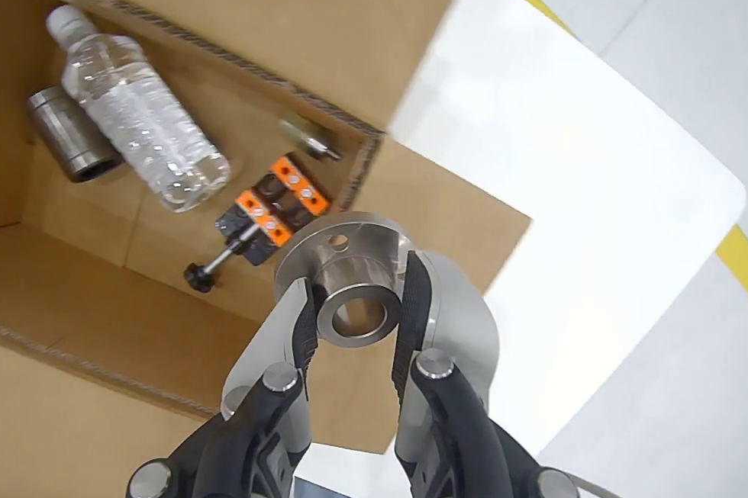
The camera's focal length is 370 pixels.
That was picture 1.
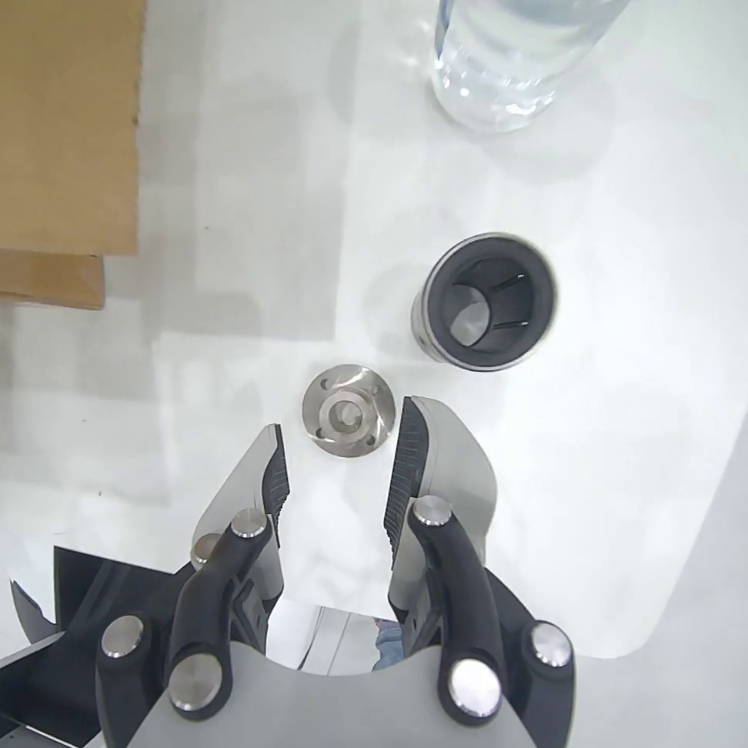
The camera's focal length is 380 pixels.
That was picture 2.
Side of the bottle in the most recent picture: right.
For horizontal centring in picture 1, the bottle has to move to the right.
